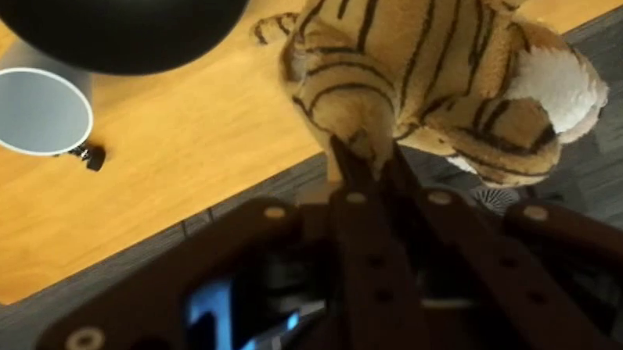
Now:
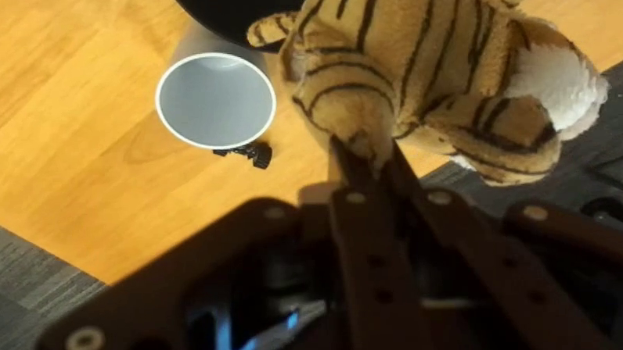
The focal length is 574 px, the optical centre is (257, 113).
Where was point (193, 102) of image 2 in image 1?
[11, 111]
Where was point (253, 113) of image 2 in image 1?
[70, 125]
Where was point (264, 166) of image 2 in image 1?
[97, 168]
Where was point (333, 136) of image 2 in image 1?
on the gripper
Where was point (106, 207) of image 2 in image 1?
out of view
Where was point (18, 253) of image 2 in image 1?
out of view
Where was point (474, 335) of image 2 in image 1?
on the gripper
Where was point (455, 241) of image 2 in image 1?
on the gripper
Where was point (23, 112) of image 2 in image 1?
out of view
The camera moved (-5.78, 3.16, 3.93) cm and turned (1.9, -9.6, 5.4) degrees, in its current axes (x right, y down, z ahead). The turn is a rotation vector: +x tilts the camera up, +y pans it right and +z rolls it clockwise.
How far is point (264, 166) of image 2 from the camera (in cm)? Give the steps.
Match in image 1: (97, 168)
Lens distortion: small
With the camera's turn undone = (97, 168) rotated by (-1.9, 9.6, -5.4) degrees = (203, 195)
Disparity in x = 203 - 264 = -61 px
Pixels from centre = 203 - 257 = -54 px
Depth = (focal length * move right - pixels from centre * move ahead) / disparity = (574 * (-5.78) - (-54) * 3.93) / (-61) = (-3317.72 - (-212.22)) / (-61) = -3105.5 / (-61) = 50.9 cm
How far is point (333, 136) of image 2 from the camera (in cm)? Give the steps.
Match in image 1: it moves with the camera, so can't triangulate
Depth by eye ~ 15.5 cm
